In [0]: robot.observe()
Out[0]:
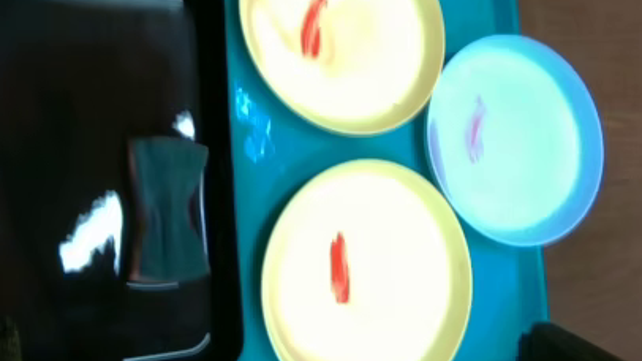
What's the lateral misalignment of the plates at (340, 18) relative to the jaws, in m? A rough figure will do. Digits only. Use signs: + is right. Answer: 0.06
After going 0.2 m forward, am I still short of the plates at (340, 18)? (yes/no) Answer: yes
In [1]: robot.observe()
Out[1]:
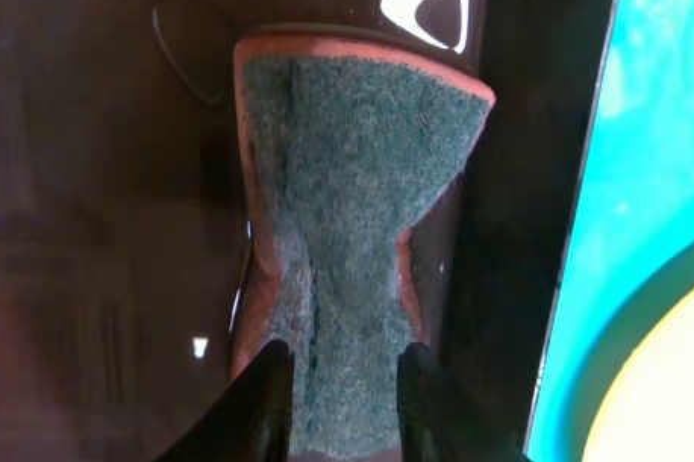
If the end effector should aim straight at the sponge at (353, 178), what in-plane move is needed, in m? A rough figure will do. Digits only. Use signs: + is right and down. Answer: 0.00, -0.03
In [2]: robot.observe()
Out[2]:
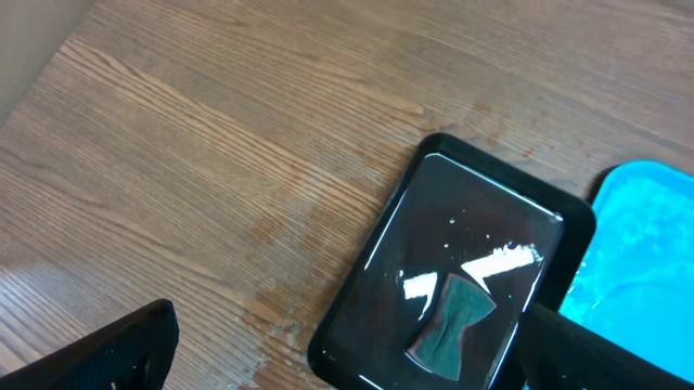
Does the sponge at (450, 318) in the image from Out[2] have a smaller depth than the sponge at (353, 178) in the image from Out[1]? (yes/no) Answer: no
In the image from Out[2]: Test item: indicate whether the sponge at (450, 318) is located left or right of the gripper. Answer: right
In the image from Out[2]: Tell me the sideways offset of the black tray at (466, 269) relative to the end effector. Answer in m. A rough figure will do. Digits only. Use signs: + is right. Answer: 0.13
